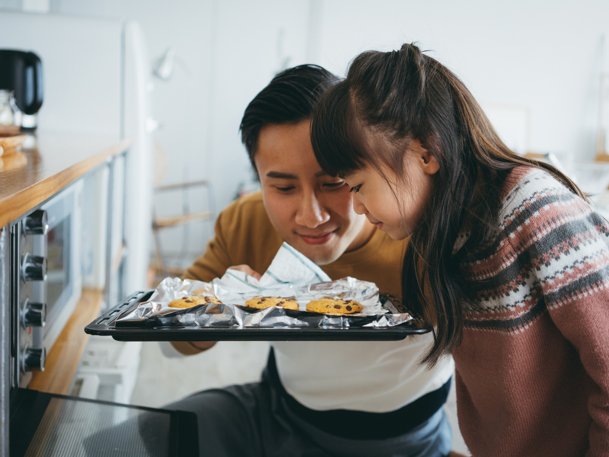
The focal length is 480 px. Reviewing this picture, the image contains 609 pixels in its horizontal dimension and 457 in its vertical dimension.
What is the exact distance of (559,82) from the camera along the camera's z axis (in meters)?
4.05

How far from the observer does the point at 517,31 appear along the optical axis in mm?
3935

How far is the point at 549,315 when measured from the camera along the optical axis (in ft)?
2.27

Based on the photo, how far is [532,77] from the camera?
13.2ft

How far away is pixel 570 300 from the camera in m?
0.61

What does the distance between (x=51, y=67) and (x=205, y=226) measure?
7.38ft

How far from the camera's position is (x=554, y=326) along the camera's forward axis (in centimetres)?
69

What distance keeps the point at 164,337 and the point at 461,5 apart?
4.04 meters

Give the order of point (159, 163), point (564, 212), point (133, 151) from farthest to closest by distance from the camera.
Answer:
1. point (159, 163)
2. point (133, 151)
3. point (564, 212)

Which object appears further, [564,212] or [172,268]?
[172,268]

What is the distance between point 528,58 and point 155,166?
125 inches

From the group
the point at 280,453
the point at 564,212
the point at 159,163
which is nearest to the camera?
the point at 564,212

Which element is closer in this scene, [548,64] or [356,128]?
[356,128]

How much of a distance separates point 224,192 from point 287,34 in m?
1.36

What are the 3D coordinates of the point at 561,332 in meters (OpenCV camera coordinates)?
(0.35, 0.14, 0.66)

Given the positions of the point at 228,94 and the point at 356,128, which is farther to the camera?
the point at 228,94

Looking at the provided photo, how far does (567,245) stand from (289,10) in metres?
3.62

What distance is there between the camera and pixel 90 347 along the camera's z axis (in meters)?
1.40

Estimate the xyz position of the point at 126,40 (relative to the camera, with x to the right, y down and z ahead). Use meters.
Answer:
(-0.65, -0.69, 1.74)

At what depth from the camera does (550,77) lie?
4.03m

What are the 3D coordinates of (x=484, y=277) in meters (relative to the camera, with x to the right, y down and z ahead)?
(0.27, 0.07, 0.72)

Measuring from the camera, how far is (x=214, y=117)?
3771 mm

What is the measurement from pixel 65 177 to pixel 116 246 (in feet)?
3.35
